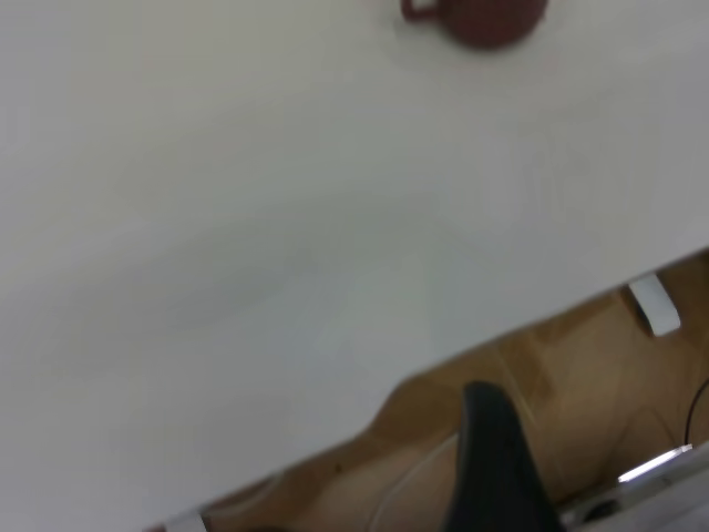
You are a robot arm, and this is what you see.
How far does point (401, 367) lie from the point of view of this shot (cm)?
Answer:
50.1
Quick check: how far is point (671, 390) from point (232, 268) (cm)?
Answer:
119.2
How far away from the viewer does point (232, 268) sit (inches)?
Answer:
20.6
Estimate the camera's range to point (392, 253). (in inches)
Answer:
20.9
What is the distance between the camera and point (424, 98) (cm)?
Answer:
58.0
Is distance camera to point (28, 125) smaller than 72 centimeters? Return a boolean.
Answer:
True
